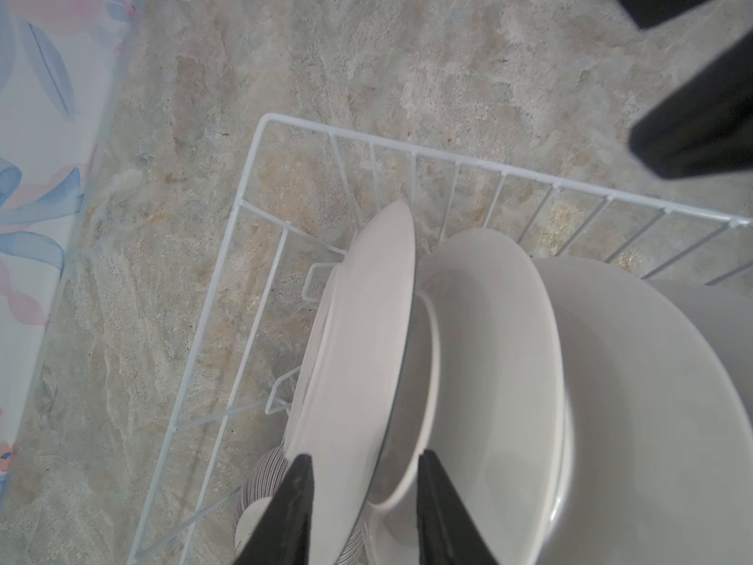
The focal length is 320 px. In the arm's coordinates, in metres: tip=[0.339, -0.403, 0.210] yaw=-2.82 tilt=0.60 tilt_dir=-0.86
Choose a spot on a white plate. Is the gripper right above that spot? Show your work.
White plate: at (628, 340)
Going straight down, the gripper lands at: (369, 448)
Error right in the image ≈ 0.099 m
Error up in the image ≈ 0.034 m
Image right, in the arm's axes = (cos(yaw), sin(yaw)) = (cos(-2.82), sin(-2.82)) = (-0.949, -0.316)
Image up, in the arm's axes = (-sin(yaw), cos(yaw)) = (0.316, -0.949)
Move = error right * image right + error up * image up = 0.099 * (-0.949, -0.316) + 0.034 * (0.316, -0.949) = (-0.083, -0.064) m
Target = tip + move = (0.339, -0.403) + (-0.083, -0.064) = (0.256, -0.467) m
Length of the move = sqrt((-0.083)^2 + (-0.064)^2) = 0.105 m
Lined up (within 0.02 m)? 0.105 >= 0.02, so no
